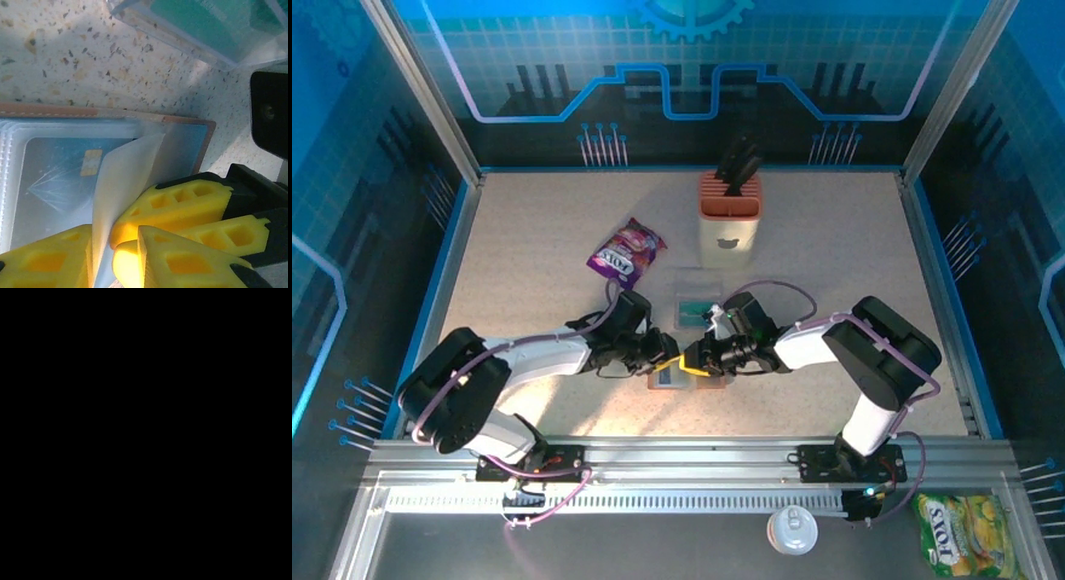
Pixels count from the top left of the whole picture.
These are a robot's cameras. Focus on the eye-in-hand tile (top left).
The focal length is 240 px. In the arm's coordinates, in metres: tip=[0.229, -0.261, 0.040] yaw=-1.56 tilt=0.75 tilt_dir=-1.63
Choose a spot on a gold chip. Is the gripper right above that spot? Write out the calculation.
Gold chip: pixel (91, 162)
Where the gripper would land: (97, 220)
Offset right in the picture ≈ 0.003 m
Offset up in the picture ≈ 0.025 m
Picture right, in the arm's axes = (cos(yaw), sin(yaw)) = (cos(-1.56), sin(-1.56)) = (0.011, -1.000)
Picture up, in the arm's axes = (-sin(yaw), cos(yaw)) = (1.000, 0.011)
Move = offset right * picture right + offset up * picture up = 0.003 * (0.011, -1.000) + 0.025 * (1.000, 0.011) = (0.025, -0.003) m
Goal = tip + move = (0.229, -0.261) + (0.025, -0.003) = (0.254, -0.264) m
Length of the move = sqrt(0.025^2 + (-0.003)^2) = 0.025 m
Lined up (within 0.02 m)? 0.025 >= 0.02, so no
